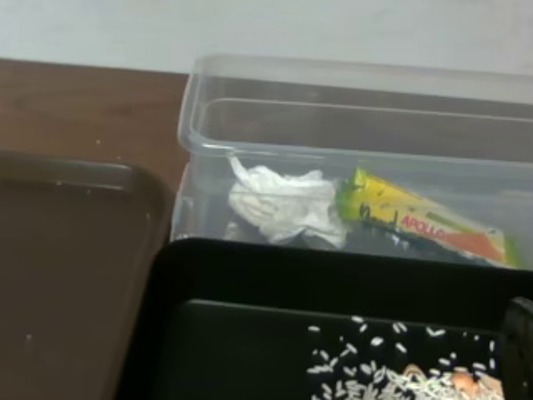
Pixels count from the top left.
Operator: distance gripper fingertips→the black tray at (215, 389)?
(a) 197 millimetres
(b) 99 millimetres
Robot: (a) 197 millimetres
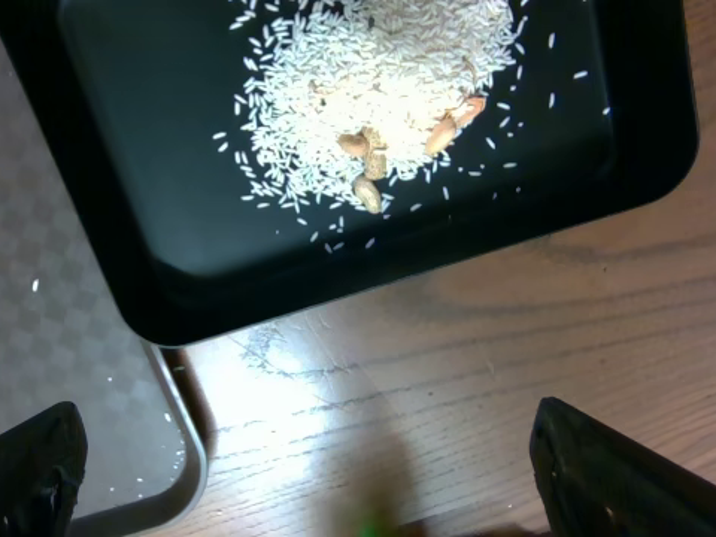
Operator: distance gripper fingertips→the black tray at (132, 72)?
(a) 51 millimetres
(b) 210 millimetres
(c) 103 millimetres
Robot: (b) 210 millimetres
